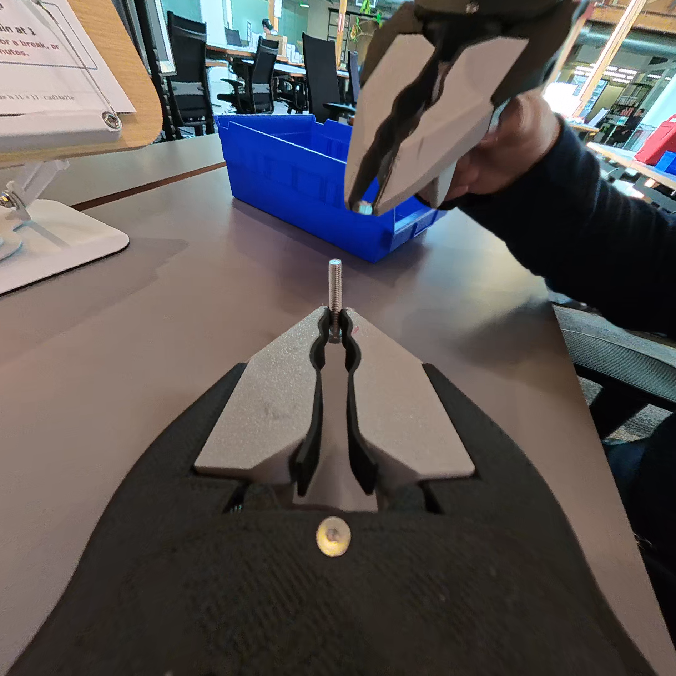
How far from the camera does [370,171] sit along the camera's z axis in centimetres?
13.3

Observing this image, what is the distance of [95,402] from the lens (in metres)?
0.183

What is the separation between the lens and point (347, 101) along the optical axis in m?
4.196

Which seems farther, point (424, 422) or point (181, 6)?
point (181, 6)

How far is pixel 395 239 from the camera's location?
1.122 feet

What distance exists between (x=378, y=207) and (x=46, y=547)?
0.215 metres

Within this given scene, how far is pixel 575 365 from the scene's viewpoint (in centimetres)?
38.9

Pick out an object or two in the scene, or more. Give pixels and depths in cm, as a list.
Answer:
- grey table [179, 290]: 27.3 cm
- small silver nut [363, 208]: 13.0 cm
- white stand [49, 231]: 30.3 cm
- printed sheet [49, 57]: 20.6 cm
- blue bin [290, 172]: 35.7 cm
- silver bolt [334, 283]: 12.7 cm

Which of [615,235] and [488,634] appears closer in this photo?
[488,634]

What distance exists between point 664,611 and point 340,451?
25.5 centimetres

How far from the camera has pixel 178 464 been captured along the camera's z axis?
65 mm

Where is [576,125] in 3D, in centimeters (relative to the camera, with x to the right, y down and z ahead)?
(364.5, -324.0, 440.2)

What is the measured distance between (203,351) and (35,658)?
0.651 ft

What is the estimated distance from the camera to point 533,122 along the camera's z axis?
17.9cm

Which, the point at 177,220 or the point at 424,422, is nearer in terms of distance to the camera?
the point at 424,422

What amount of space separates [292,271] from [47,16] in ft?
0.836

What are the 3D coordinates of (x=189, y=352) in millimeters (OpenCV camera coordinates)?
(-116, 11, 223)

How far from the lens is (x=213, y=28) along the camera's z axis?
4867 millimetres
